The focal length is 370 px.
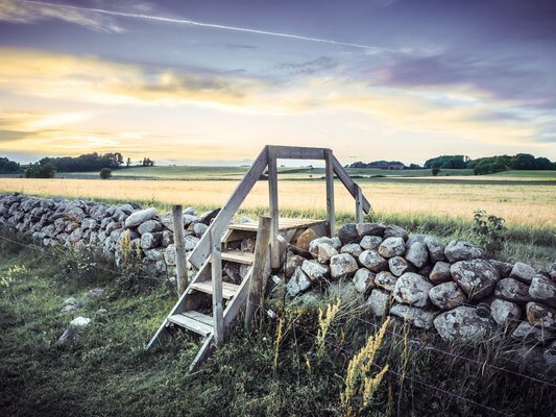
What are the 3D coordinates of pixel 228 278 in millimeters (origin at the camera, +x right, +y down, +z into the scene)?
(-838, 1206, 6322)

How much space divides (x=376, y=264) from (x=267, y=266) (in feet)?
5.01

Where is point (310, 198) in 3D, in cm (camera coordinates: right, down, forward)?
(132, -40, 1504)

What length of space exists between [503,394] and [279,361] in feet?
7.34

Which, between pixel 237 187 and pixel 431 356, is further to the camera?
pixel 237 187

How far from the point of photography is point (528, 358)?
382 centimetres

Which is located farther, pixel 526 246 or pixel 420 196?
pixel 420 196

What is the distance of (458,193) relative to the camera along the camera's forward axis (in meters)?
21.1

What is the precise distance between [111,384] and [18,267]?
6.44 m

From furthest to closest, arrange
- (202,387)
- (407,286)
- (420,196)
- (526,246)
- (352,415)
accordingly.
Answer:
1. (420,196)
2. (526,246)
3. (407,286)
4. (202,387)
5. (352,415)

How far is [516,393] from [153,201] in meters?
13.9

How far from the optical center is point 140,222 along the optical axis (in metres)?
8.25

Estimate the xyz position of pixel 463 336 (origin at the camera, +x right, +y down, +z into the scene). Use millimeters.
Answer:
(2094, 1442, 4149)

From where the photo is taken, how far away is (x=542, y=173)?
36.5 metres

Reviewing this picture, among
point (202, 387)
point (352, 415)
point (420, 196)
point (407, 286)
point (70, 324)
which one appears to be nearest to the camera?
point (352, 415)

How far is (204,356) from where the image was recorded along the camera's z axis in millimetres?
4369

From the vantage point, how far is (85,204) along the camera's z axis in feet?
36.7

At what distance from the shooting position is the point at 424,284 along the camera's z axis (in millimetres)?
4659

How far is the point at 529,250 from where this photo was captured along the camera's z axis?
7.02m

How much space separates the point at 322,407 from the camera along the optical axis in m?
3.48

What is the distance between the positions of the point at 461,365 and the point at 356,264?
6.09 ft

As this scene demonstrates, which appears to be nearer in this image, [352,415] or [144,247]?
[352,415]

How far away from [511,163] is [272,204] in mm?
42105
